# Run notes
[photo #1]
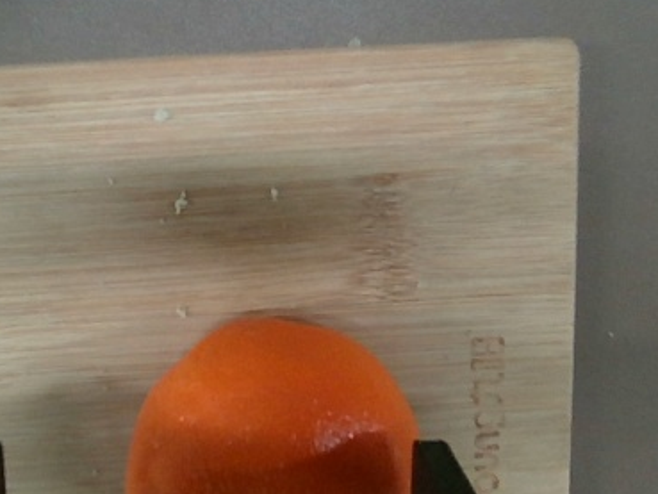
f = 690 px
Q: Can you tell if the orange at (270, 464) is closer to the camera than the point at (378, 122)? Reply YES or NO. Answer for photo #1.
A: YES
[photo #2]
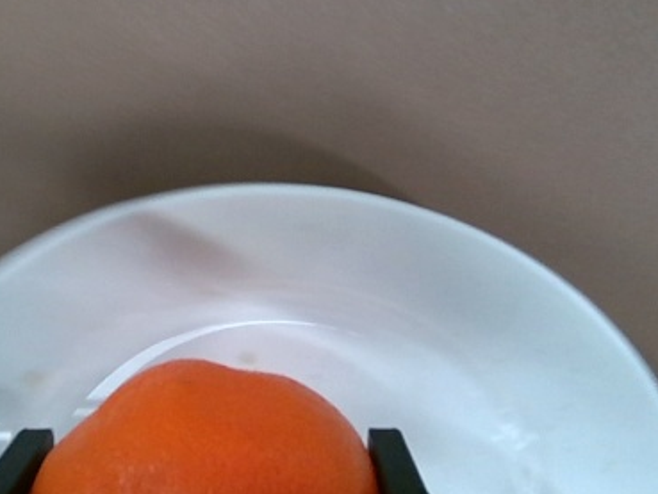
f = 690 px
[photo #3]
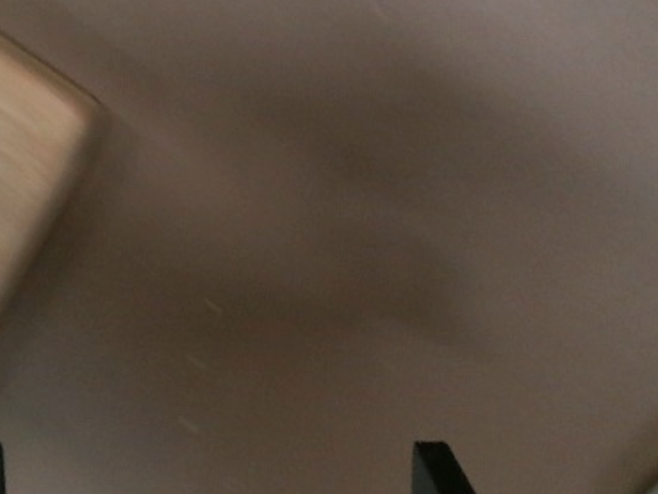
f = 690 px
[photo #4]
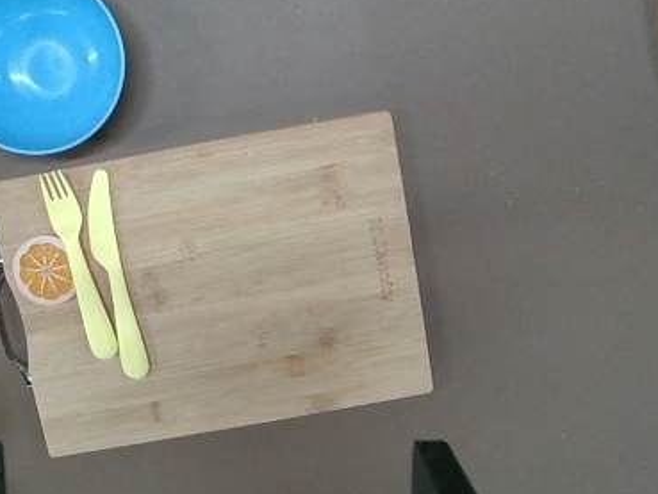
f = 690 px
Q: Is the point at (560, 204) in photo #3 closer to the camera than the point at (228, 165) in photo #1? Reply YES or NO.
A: NO
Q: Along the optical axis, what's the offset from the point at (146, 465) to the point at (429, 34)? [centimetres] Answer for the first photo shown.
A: 4.0 cm
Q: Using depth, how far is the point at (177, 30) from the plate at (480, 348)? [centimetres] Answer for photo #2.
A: 12.1 cm
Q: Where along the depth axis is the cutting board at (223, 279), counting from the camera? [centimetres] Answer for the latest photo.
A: 55.9 cm
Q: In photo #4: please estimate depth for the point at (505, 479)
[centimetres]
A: 63.6 cm
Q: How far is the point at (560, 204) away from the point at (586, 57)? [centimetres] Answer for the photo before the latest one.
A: 4.6 cm
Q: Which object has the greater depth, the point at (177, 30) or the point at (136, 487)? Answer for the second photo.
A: the point at (177, 30)
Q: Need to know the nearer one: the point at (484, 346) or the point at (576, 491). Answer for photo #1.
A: the point at (484, 346)
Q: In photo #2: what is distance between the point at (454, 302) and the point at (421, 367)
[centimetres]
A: 2.5 cm
